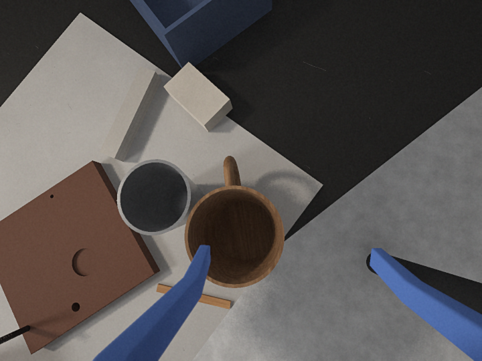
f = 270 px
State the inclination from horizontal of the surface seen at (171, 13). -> 0°.
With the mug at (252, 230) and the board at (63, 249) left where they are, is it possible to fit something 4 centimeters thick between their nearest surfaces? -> Yes.
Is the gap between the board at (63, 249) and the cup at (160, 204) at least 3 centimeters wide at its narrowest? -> Yes.
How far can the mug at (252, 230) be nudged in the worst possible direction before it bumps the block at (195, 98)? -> 7 centimeters.
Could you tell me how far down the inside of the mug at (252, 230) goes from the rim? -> 10 centimeters.
